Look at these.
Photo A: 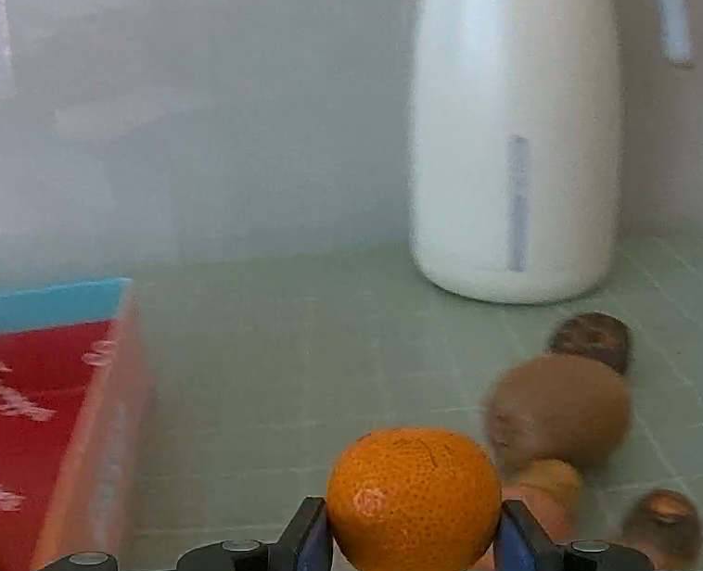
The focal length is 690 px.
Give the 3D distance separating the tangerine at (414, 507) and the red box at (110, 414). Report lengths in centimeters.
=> ~16.8 cm
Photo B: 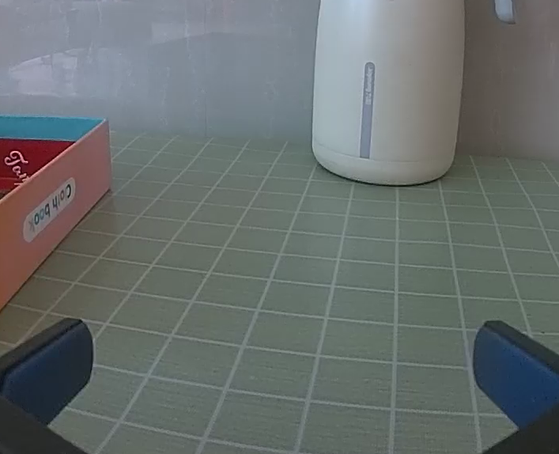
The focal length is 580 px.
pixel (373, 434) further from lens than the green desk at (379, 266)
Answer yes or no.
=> no
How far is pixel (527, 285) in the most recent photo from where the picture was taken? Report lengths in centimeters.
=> ~33.8 cm
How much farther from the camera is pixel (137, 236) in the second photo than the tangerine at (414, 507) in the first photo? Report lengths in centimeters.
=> 27.6 cm
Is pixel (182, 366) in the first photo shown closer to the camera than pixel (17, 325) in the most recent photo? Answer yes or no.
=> no
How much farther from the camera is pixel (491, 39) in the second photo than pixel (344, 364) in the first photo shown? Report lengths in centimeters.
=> 17.5 cm
